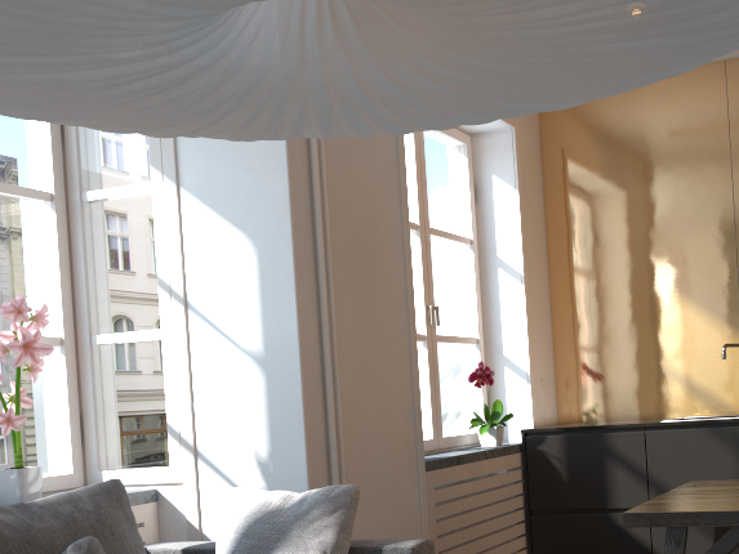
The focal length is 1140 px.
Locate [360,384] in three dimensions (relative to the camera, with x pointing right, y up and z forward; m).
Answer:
(-0.03, -0.40, 4.29)

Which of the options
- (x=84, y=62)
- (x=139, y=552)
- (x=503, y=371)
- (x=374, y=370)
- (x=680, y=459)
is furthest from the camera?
(x=503, y=371)

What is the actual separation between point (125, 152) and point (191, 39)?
2007 inches

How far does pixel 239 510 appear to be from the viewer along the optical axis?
3.43 metres

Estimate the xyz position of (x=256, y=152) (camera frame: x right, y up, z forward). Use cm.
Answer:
(-39, 42, 405)

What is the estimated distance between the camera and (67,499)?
3.38 m

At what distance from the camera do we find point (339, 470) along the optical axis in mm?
4034

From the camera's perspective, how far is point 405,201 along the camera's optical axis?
4800 mm

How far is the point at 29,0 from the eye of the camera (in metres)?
1.07

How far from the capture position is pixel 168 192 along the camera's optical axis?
4.20 metres

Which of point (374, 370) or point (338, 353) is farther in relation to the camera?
point (374, 370)

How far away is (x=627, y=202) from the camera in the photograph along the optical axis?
633 centimetres

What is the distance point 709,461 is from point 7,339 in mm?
3248

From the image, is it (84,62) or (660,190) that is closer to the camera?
(84,62)

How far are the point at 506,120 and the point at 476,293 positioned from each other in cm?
91

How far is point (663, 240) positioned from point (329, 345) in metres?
2.84

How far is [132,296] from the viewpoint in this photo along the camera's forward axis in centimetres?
4983

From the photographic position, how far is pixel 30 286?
78.7ft

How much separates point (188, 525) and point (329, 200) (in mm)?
1276

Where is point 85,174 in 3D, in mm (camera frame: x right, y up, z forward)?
(-4050, 1436, 17045)

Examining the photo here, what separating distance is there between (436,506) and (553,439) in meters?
1.14

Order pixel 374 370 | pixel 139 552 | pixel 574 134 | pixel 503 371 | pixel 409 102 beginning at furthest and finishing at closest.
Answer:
pixel 574 134
pixel 503 371
pixel 374 370
pixel 139 552
pixel 409 102

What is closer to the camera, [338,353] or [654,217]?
[338,353]
